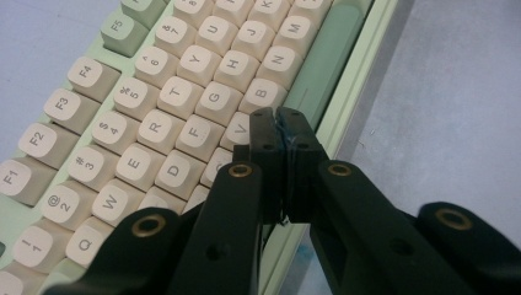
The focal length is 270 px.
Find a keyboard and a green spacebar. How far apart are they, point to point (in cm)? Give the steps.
Keyboard: pixel (188, 63), depth ≈ 12.8 cm
Green spacebar: pixel (311, 90), depth ≈ 11.7 cm
Gap across the image ≈ 5.9 cm
Depth gap = 12.8 − 11.7 = 1.1 cm
Distance = √(gap across the image² + depth gap²) = √(5.9² + 1.1²) = 6.0 cm
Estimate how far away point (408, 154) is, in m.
0.130
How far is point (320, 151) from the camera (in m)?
0.082
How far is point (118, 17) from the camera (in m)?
0.135
